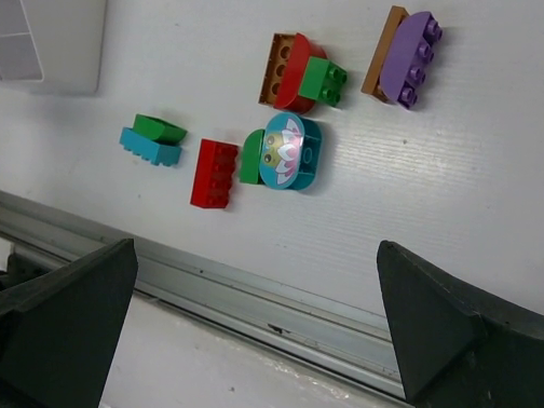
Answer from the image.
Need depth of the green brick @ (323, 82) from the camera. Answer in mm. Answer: 325 millimeters
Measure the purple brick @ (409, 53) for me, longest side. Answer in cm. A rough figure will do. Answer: 6 centimeters
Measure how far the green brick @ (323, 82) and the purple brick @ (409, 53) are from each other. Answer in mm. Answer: 67 millimeters
